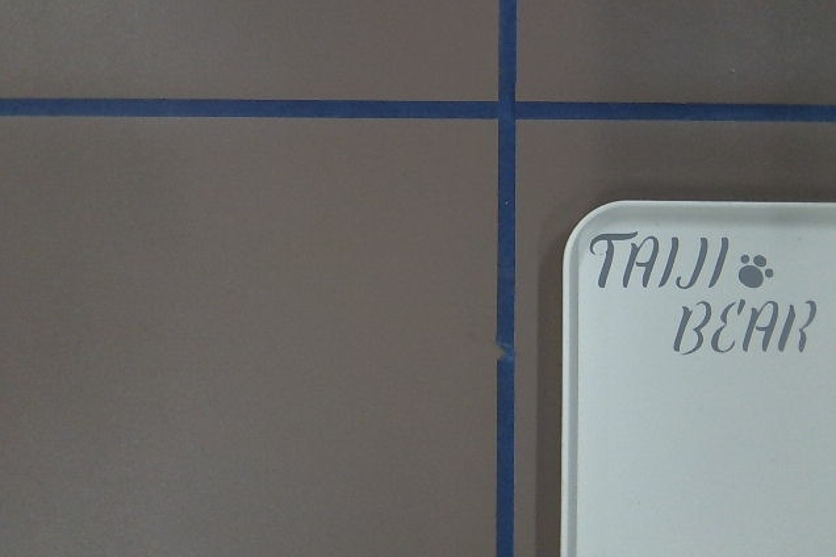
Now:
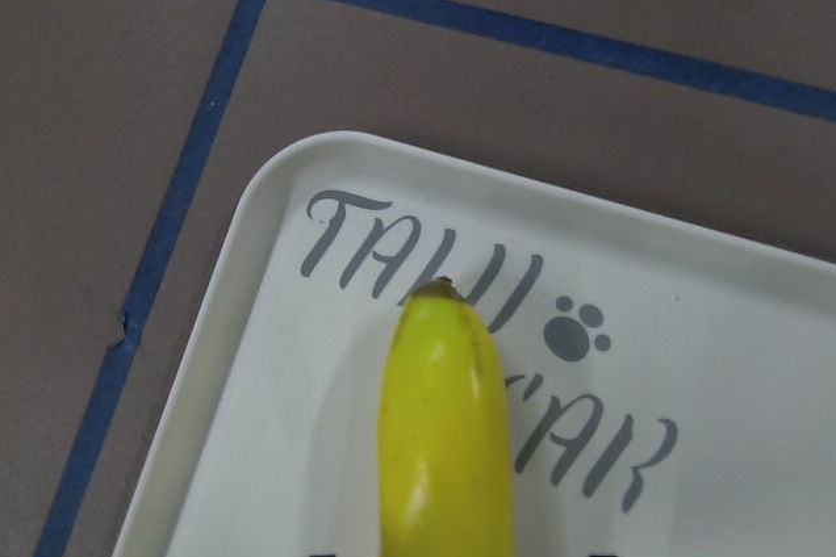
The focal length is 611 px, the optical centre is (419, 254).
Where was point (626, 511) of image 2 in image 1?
[801, 351]
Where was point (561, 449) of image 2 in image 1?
[763, 333]
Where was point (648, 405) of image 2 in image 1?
[799, 296]
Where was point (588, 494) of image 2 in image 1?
[781, 350]
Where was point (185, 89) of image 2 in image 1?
[486, 199]
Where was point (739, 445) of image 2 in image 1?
out of view
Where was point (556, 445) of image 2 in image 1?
[760, 331]
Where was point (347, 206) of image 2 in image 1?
[613, 241]
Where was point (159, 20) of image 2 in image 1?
[451, 159]
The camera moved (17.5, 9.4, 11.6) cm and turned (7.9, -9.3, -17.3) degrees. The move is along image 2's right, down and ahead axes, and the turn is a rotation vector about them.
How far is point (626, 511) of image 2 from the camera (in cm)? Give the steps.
Same point in image 1: (801, 351)
Lens distortion: small
With the camera's turn undone = (801, 351) rotated by (-7.9, 9.3, 17.3) degrees = (908, 605)
Disparity in x = 908 − 626 = 282 px
Pixels from centre = 908 − 419 = 489 px
Depth = (focal length × move right − pixels from centre × move ahead) / disparity = (611 × 17.5 − 489 × 11.6) / 282 = (10692.5 − 5672.4) / 282 = 5020.1 / 282 = 17.8 cm
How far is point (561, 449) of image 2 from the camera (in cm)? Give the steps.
Same point in image 1: (763, 333)
Lens distortion: small
With the camera's turn undone = (763, 333) rotated by (-7.9, 9.3, 17.3) degrees = (864, 567)
Disparity in x = 864 − 561 = 303 px
Pixels from centre = 864 − 419 = 445 px
Depth = (focal length × move right − pixels from centre × move ahead) / disparity = (611 × 17.5 − 445 × 11.6) / 303 = (10692.5 − 5162) / 303 = 5530.5 / 303 = 18.3 cm
